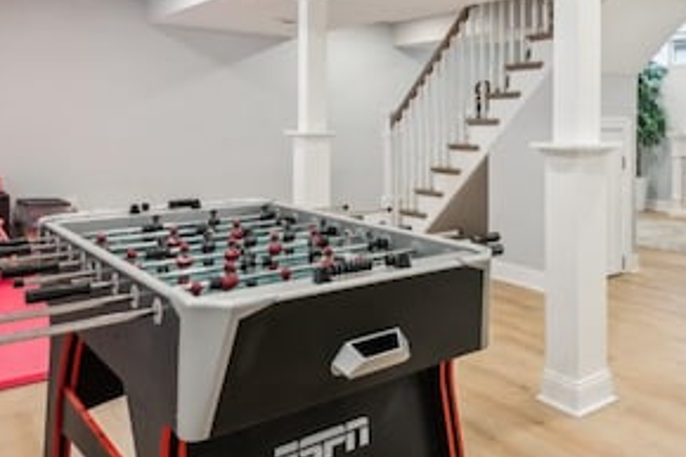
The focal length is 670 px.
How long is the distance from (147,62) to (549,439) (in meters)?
5.47

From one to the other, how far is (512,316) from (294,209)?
6.25ft

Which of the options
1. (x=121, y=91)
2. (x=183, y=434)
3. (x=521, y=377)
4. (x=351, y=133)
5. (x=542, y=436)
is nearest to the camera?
(x=183, y=434)

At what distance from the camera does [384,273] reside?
1637 mm

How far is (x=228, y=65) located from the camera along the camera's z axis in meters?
7.19

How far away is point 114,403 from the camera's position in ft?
11.5

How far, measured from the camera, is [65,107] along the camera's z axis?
6.55 metres

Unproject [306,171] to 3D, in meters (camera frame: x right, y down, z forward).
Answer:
(-0.23, -0.43, 5.04)

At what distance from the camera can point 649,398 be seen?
2888 millimetres

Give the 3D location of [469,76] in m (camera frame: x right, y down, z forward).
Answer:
(1.06, -1.28, 5.49)

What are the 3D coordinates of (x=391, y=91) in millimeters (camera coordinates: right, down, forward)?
(620, -1706, 8284)

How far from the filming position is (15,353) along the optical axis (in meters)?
4.16

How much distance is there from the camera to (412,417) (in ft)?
6.16

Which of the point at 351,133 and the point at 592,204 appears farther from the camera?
the point at 351,133

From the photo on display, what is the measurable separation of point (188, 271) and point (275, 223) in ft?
2.85

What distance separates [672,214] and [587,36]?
5.99 meters

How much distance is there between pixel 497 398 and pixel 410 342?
5.10 feet

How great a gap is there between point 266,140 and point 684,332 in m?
4.96

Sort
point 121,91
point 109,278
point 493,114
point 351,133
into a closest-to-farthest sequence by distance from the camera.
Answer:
point 109,278 → point 493,114 → point 121,91 → point 351,133

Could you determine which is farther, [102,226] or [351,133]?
[351,133]

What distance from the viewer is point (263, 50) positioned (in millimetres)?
7369

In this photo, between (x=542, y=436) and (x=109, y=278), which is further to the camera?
(x=542, y=436)

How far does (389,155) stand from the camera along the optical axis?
6.35 metres
